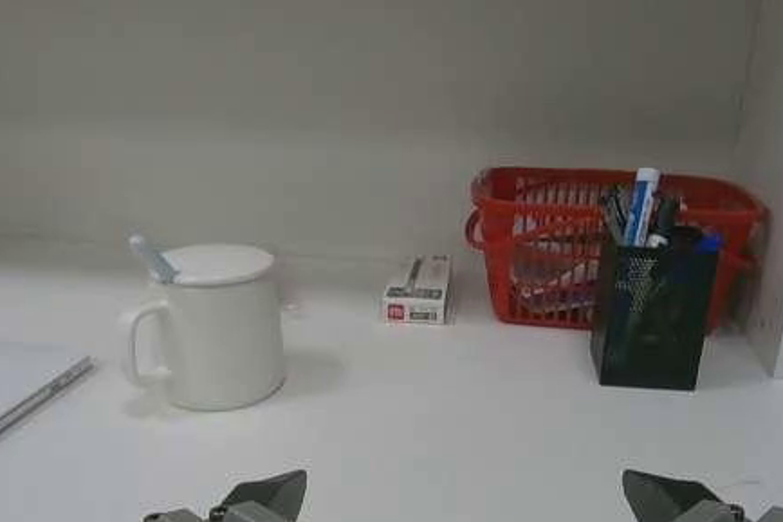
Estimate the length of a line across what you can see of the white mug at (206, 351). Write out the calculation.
Actual span ≈ 11.6 cm
Endpoints: (205, 411), (208, 245)
Span in pixels = √((208 − 205)² + (411 − 245)²) = 166 px
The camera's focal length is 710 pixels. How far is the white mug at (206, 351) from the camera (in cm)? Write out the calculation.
Distance from the camera = focal length × actual span ÷ span in pixels = 710 × 11.6 ÷ 166 = 49.6 cm
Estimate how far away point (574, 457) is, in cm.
44.8
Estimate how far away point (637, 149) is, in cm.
73.6
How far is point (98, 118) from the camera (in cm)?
81.1
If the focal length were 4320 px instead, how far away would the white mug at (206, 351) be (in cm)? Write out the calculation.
Distance from the camera = focal length × actual span ÷ span in pixels = 4320 × 11.6 ÷ 166 = 301.9 cm
